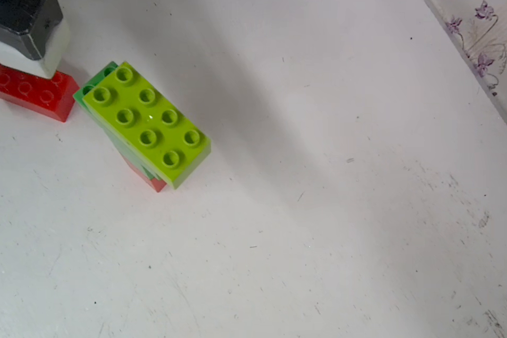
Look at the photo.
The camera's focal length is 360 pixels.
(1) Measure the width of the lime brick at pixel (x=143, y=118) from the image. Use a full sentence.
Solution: The estimated width of the lime brick at pixel (x=143, y=118) is 3.3 cm.
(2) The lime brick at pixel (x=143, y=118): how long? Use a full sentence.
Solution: Based on the photo, the length of the lime brick at pixel (x=143, y=118) is estimated at 6.8 cm.
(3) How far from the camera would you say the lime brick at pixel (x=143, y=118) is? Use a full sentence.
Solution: Along the camera's viewing axis, the lime brick at pixel (x=143, y=118) is 19.6 cm out.
